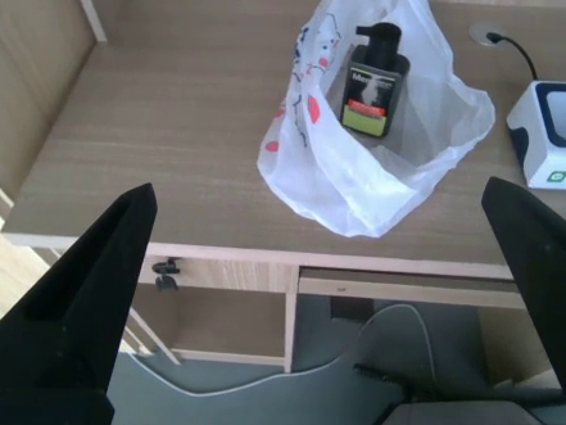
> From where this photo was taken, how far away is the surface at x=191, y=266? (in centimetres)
Depth: 49.8 cm.
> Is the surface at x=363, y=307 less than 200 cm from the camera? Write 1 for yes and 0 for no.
1
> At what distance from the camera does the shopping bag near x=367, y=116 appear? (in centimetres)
About 49.6 cm from the camera.
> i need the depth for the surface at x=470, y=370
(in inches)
It's roughly 41.2 in from the lens.
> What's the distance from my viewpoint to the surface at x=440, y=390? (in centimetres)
It's 102.1 cm away.
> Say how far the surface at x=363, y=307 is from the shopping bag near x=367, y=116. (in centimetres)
Roughly 75.1 cm in a straight line.
